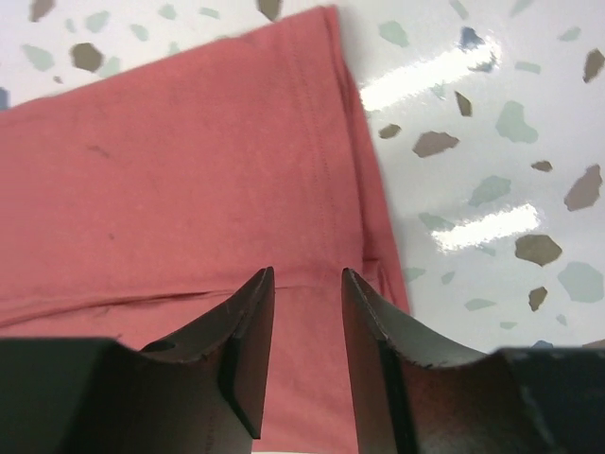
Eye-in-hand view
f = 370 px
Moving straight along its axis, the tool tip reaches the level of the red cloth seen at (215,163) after 0.08 metres.
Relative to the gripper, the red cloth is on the left.
